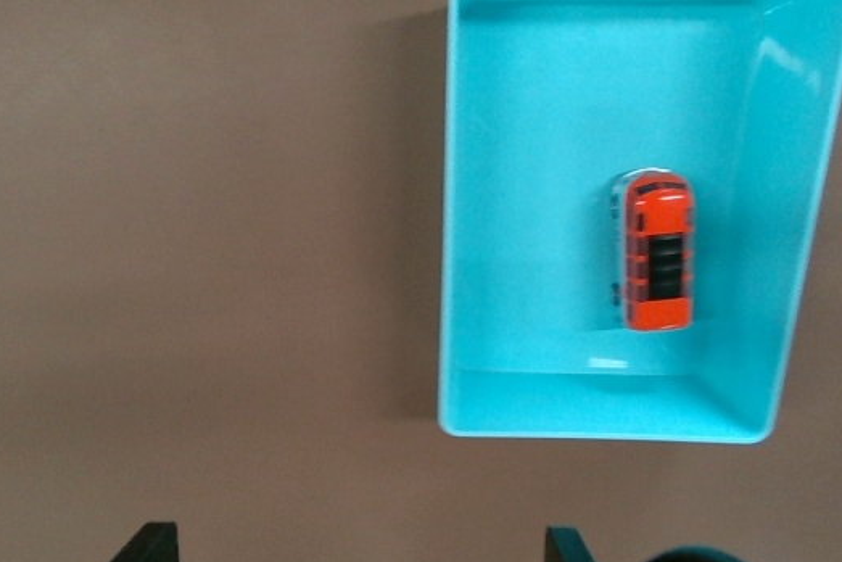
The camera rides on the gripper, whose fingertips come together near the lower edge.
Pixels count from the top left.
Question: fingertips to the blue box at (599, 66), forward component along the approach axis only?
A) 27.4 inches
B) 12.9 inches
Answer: B

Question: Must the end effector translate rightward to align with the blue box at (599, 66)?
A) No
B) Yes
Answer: B

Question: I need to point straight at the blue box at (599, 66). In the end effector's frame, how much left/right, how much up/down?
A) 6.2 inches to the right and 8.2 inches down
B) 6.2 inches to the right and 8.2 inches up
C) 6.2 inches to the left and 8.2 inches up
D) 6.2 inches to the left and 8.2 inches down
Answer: B

